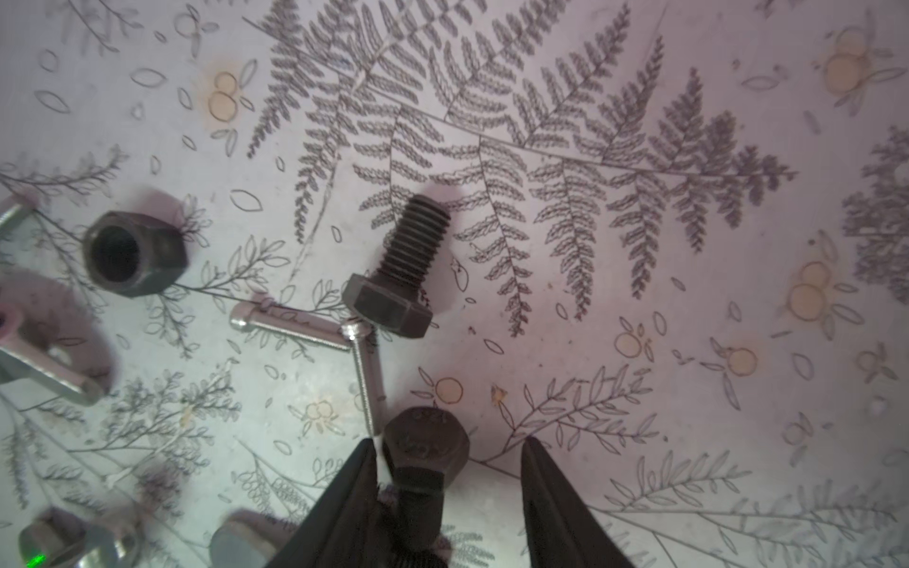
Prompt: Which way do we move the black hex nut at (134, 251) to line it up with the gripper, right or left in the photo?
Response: right

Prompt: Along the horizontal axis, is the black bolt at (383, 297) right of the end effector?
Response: Nope.

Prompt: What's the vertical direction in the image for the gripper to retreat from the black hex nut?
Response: down

